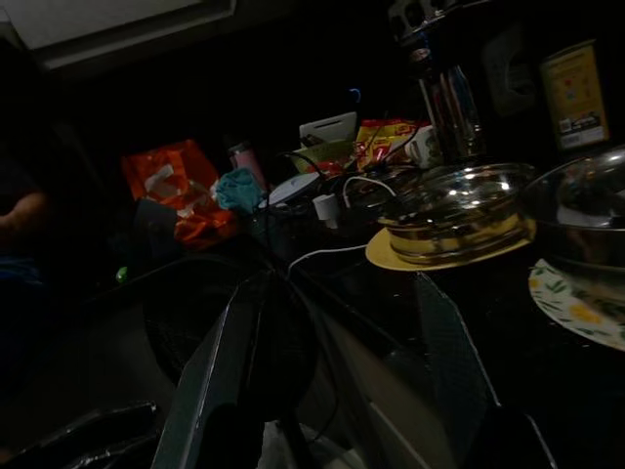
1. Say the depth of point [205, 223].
approximately 114.4 centimetres
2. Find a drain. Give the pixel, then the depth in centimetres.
This photo doesn't show any drain.
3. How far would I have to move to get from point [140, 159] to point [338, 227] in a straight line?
approximately 75.9 centimetres
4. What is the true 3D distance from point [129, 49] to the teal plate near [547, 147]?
I don't see a teal plate.
